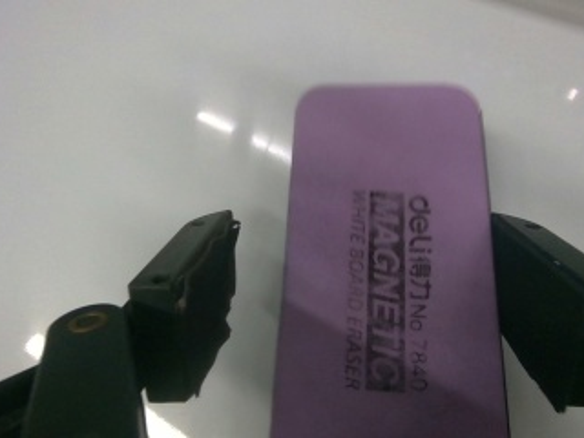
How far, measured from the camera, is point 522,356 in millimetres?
77

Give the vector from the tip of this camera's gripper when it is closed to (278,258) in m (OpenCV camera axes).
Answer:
(-0.021, 0.006, 0.016)

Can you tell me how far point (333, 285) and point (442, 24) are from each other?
0.113m

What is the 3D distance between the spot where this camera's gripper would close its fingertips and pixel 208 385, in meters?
0.059

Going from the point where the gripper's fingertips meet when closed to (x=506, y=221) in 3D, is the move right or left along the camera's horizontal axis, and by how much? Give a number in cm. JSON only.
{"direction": "right", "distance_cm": 3.0}

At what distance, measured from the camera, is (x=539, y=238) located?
7.6 cm

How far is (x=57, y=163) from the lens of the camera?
0.149 m

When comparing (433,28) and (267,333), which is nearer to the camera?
(267,333)

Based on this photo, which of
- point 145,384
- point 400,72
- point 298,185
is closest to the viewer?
point 145,384

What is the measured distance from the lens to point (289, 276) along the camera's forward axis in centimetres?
10.2

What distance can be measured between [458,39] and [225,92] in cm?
9.0

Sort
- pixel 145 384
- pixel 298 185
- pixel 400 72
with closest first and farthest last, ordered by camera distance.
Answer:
1. pixel 145 384
2. pixel 298 185
3. pixel 400 72

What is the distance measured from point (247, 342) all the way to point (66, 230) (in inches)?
2.91

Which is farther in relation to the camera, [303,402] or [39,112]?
[39,112]

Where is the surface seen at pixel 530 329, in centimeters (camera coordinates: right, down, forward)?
(4.7, 2.2, 7.4)

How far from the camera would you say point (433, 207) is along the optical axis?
0.333 ft

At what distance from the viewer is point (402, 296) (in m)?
0.096

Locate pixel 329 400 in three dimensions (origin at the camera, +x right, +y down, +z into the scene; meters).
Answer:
(0.009, 0.042, 0.092)

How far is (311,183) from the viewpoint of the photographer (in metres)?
0.108

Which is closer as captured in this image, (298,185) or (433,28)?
(298,185)

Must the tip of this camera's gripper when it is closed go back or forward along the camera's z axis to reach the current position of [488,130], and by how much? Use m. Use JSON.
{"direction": "forward", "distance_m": 0.020}

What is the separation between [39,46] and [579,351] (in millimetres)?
207

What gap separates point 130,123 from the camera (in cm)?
15.1

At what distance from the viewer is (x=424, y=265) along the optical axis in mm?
96

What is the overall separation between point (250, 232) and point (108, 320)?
68 millimetres

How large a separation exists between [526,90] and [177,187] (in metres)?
0.127

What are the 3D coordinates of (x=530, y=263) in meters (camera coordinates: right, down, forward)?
(0.046, 0.009, 0.074)
